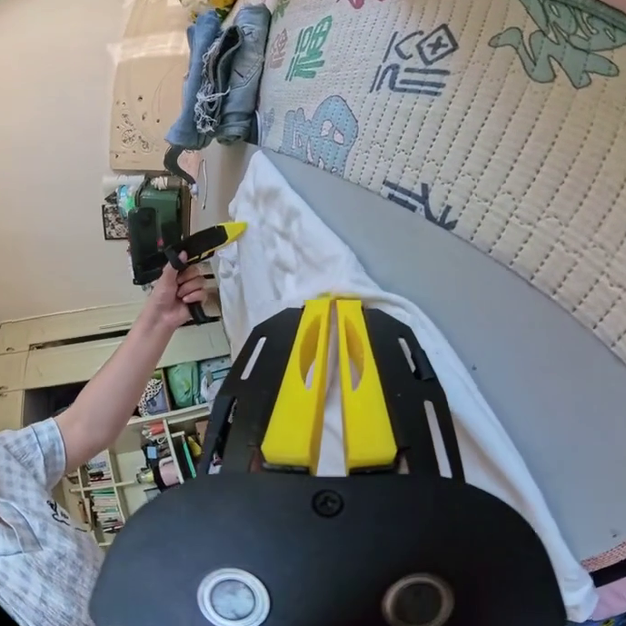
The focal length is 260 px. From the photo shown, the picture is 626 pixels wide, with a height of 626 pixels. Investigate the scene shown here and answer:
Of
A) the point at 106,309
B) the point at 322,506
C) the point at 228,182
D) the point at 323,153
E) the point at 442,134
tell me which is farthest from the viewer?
the point at 106,309

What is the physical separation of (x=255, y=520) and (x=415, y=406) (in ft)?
0.172

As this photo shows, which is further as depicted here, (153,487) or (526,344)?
(153,487)

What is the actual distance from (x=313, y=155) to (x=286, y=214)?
70mm

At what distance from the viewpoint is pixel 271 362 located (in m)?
0.087

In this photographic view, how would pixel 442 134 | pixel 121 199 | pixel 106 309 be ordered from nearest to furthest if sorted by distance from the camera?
1. pixel 442 134
2. pixel 121 199
3. pixel 106 309

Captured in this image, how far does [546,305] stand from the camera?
0.285 ft

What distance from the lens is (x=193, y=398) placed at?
1973mm

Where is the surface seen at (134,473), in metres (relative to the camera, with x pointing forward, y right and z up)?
(1.746, -1.653, -1.450)

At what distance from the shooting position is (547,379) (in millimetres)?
87

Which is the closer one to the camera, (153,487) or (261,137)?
(261,137)

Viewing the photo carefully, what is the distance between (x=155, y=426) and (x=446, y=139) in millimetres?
2294

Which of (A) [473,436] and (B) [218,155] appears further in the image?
(B) [218,155]

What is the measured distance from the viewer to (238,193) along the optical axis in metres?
0.385

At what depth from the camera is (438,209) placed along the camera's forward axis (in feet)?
0.430

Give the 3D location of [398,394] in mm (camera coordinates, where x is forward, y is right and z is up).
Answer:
(73, 26, -25)

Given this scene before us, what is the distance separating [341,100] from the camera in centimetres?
18.0

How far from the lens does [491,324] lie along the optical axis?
0.368ft

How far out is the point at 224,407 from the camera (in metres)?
0.073

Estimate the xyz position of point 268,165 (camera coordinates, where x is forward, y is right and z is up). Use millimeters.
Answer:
(298, -61, 190)

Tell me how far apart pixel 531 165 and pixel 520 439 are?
140mm

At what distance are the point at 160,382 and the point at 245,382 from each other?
231.1cm

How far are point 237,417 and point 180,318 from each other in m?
0.349
